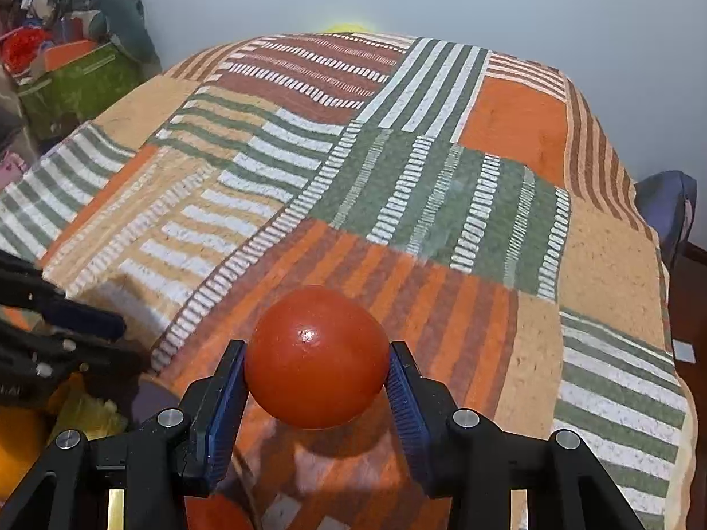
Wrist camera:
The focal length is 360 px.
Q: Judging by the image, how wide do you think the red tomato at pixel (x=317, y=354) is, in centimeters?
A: 4 cm
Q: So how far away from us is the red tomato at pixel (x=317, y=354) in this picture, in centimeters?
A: 10 cm
